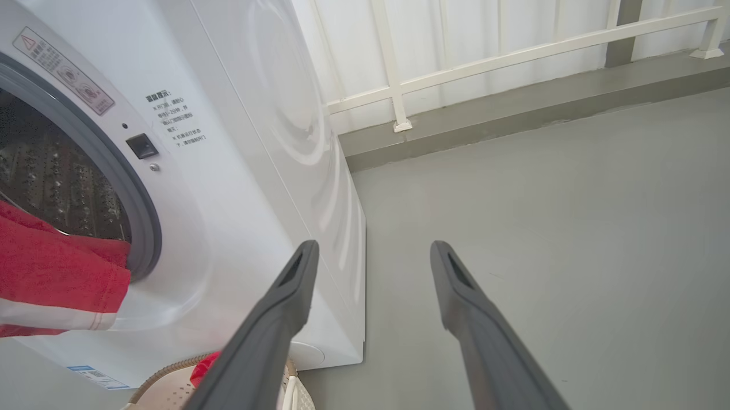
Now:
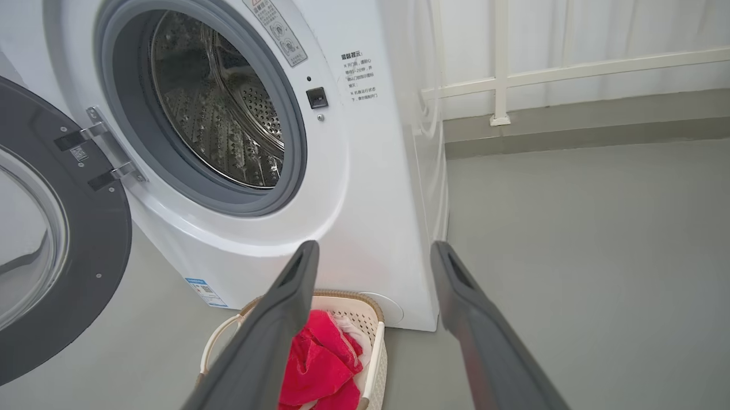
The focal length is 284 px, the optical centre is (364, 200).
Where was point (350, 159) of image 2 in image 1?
[201, 210]
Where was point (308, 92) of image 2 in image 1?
[129, 141]
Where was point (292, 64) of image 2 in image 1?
[99, 112]
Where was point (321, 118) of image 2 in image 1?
[155, 168]
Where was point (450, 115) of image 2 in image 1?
[356, 126]
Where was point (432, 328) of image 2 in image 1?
[357, 359]
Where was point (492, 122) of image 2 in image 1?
[395, 128]
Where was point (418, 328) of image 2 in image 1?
[343, 363]
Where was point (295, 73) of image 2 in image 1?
[107, 122]
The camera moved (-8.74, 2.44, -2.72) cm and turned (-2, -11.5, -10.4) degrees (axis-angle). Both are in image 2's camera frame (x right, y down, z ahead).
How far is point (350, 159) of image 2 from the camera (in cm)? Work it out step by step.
Match in image 1: (201, 210)
Lens distortion: small
Corrected for the turn = (201, 210) rotated by (2, 11.5, 10.4) degrees = (271, 177)
Disparity in x = 271 - 350 = -79 px
Pixels from centre = 271 - 364 = -93 px
Depth = (focal length × move right - pixels from centre × move ahead) / disparity = (284 × (-8.74) - (-93) × (-2.72)) / (-79) = (-2482.16 - 252.96) / (-79) = -2735.12 / (-79) = 34.6 cm
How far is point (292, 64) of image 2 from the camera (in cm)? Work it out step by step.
Match in image 1: (99, 112)
Lens distortion: too large to triangulate
Depth ≈ 31.3 cm
